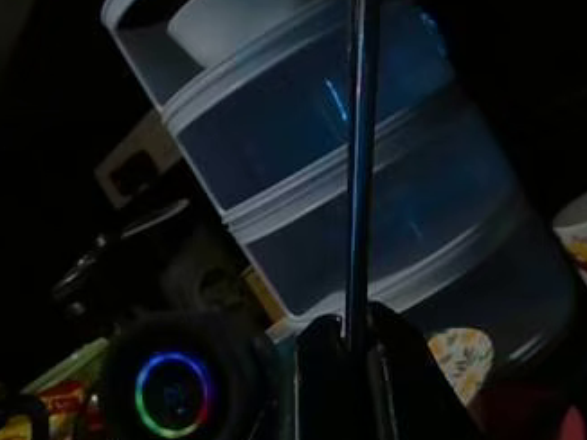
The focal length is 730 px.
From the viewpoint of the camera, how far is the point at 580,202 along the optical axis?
55.1cm

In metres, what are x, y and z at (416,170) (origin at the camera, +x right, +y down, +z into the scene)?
(0.088, -0.036, 0.518)

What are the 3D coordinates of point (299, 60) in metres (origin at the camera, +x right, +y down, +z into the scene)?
(0.004, -0.109, 0.494)

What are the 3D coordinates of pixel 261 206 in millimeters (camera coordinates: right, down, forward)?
(-21, -10, 492)

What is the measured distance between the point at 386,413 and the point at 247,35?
45.8 cm

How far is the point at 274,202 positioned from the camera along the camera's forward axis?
49.0cm

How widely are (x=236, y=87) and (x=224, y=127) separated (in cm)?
3.0

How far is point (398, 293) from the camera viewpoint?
51.2cm

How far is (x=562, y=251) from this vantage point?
55.6cm

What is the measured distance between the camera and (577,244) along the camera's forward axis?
1.672 ft

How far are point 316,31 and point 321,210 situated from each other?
0.12m

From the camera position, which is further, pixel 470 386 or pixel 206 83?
pixel 206 83

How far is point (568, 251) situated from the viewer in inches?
21.04

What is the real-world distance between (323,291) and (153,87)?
20.0cm

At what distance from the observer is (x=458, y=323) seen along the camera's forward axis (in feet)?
1.70

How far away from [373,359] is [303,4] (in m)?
0.44

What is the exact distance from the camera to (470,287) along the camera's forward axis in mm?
524

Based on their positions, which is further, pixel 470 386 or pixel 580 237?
pixel 580 237

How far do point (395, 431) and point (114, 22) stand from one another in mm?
530

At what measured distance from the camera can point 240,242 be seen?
1.745 feet
